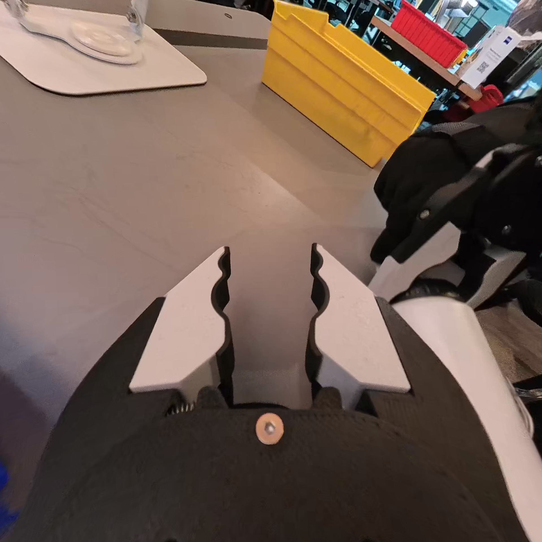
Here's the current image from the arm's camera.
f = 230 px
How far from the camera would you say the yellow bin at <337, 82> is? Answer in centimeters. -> approx. 36 cm
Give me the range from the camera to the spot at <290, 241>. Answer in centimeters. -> approx. 24 cm
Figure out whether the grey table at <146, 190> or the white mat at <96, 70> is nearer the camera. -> the grey table
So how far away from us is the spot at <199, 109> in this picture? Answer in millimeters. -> approx. 306 mm
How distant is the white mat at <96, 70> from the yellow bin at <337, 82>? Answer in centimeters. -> approx. 33 cm
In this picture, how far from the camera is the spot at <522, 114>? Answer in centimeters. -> approx. 16 cm
